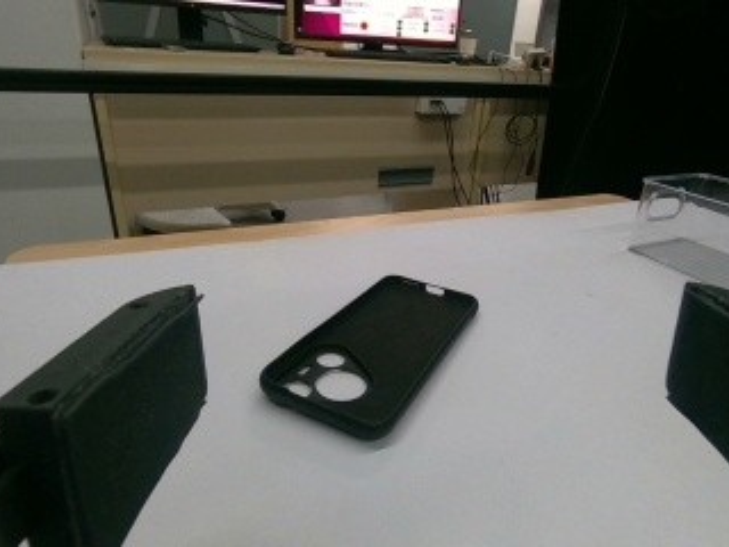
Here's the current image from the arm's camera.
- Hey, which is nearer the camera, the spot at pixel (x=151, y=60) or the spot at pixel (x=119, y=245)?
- the spot at pixel (x=119, y=245)
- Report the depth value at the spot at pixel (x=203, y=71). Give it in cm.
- 131.4 cm
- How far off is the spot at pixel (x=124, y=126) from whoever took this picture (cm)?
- 131.7 cm
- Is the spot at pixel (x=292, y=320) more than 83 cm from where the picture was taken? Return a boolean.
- false
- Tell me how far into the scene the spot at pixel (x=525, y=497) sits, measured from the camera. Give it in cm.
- 21.4 cm
